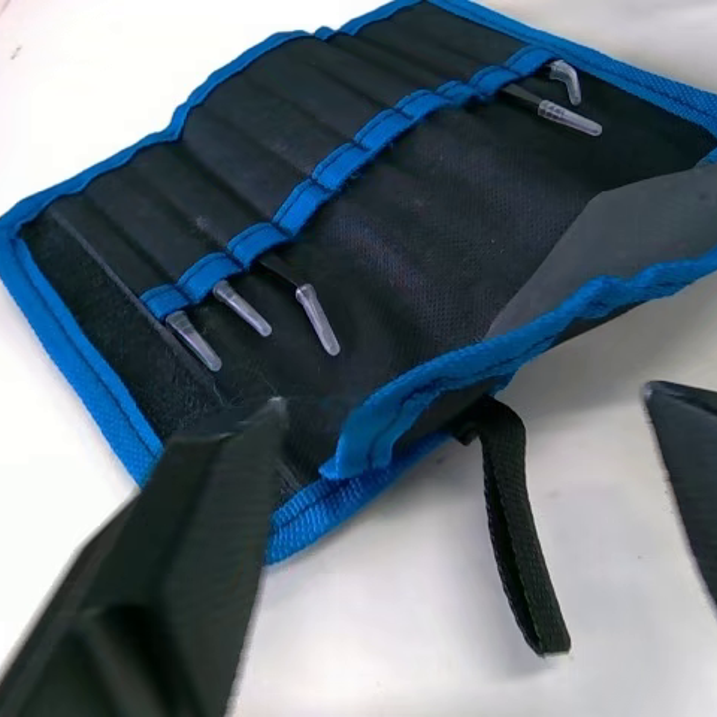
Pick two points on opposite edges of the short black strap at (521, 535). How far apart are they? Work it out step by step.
Physical size: about 5.7 cm
Edges: (483, 404), (557, 654)
Size in the image = sqrt((557 - 483)^2 + (654 - 404)^2) = 261 px
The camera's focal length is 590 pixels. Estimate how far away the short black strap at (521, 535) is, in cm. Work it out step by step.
Distance = focal length * physical size / size in the image = 590 * 5.7 / 261 = 12.9 cm
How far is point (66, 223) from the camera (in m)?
0.20
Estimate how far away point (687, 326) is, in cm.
16.3
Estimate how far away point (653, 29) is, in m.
0.23
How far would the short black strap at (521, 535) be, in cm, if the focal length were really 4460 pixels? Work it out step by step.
Distance = focal length * physical size / size in the image = 4460 * 5.7 / 261 = 97.4 cm
